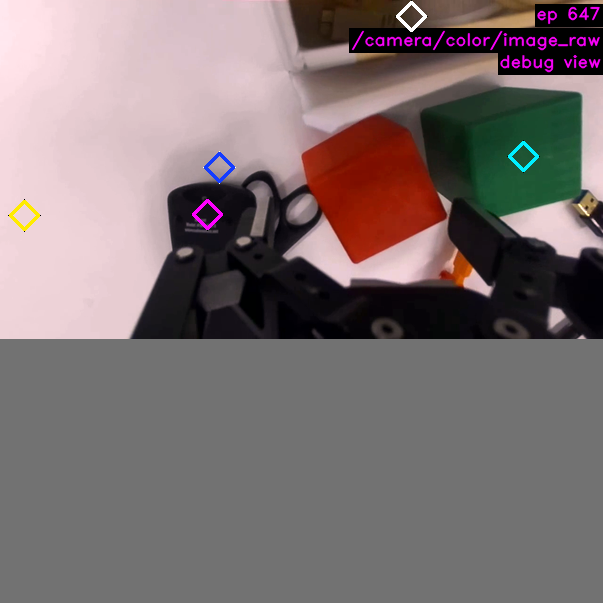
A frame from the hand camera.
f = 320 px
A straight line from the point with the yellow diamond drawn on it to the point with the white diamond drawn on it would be 24.9 cm long.
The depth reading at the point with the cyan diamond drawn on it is 14.2 cm.
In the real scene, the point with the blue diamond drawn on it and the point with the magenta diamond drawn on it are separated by 3.3 cm, point to point.
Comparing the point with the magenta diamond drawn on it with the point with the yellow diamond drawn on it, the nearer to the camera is the point with the magenta diamond drawn on it.
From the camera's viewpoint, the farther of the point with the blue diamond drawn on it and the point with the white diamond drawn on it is the point with the blue diamond drawn on it.
